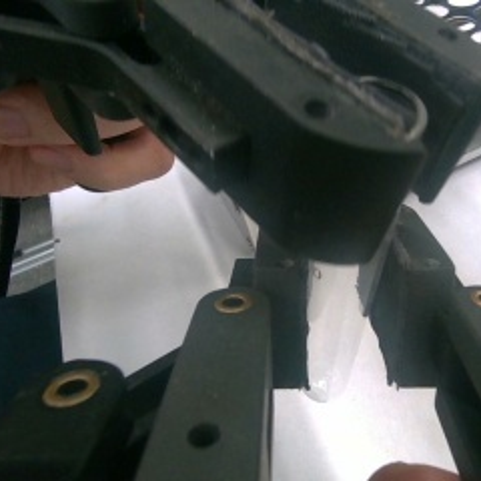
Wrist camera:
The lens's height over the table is 19.0 cm.
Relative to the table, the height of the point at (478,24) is 7.3 cm.
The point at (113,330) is 0.0 cm above the table.
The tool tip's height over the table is 10.0 cm.
